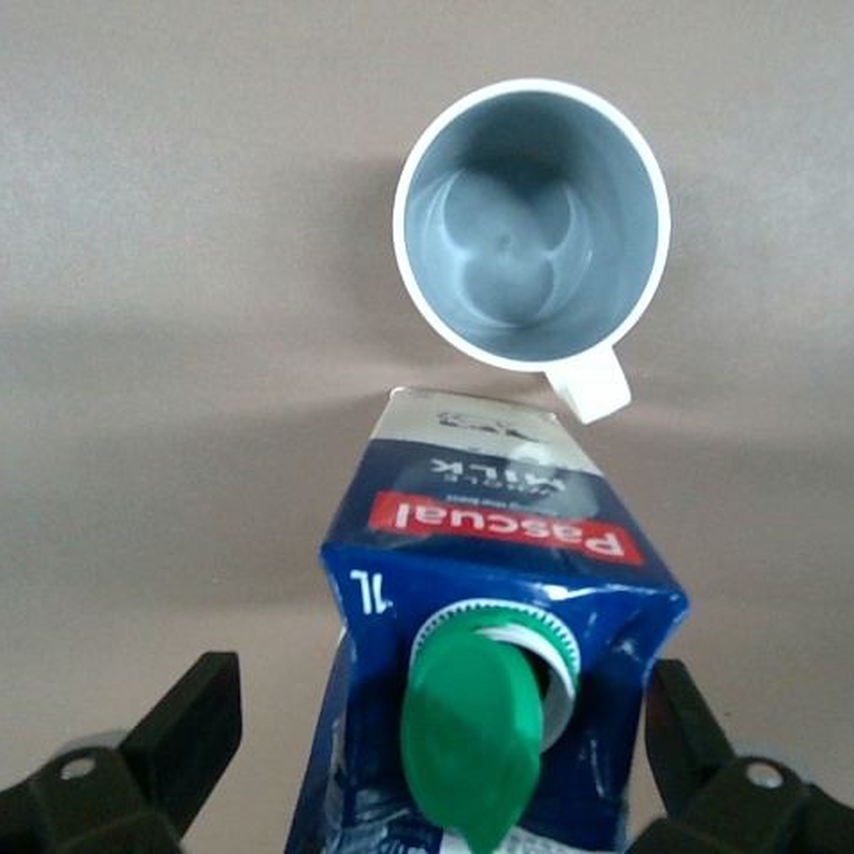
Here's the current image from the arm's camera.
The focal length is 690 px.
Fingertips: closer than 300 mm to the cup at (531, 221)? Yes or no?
Yes.
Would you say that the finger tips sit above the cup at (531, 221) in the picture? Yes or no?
No.
